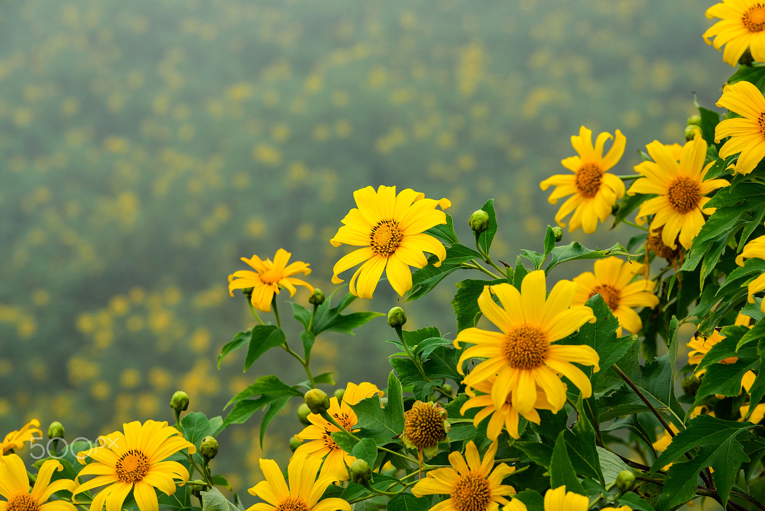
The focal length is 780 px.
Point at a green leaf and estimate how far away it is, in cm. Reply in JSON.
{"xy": [563, 468], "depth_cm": 51.9}
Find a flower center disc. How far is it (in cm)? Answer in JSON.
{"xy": [526, 347], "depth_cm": 55.9}
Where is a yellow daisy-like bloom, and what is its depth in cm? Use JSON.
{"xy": [530, 343], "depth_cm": 56.0}
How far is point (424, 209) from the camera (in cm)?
64.7
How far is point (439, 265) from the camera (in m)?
0.671
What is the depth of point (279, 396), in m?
0.812
